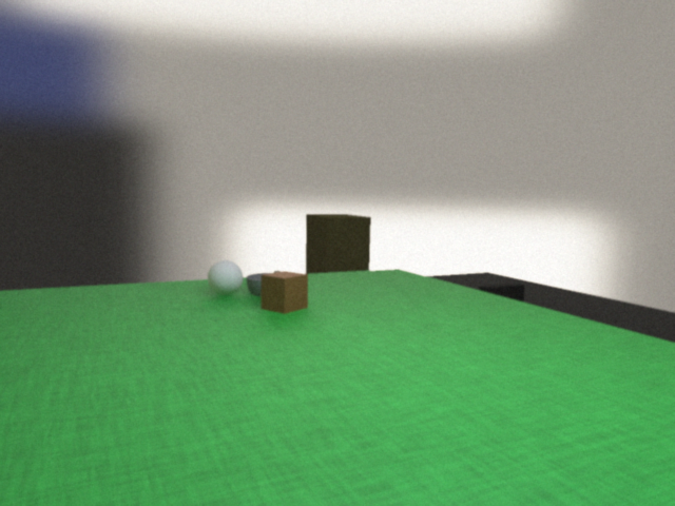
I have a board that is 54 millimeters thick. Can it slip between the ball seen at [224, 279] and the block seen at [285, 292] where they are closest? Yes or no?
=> Yes
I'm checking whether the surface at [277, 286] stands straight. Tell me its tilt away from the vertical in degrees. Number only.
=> 0
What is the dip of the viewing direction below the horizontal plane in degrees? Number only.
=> 7
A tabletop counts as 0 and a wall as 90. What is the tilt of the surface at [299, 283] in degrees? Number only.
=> 90
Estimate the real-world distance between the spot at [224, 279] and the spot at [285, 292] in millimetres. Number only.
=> 171
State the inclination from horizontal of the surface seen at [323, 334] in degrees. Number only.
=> 0
